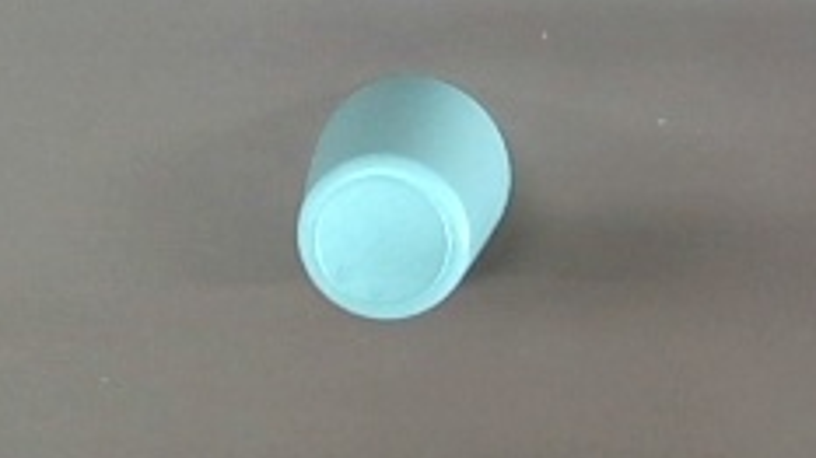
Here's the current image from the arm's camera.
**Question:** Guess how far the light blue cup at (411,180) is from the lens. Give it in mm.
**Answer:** Roughly 432 mm.

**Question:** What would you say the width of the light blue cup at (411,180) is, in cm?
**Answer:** Approximately 6.1 cm.

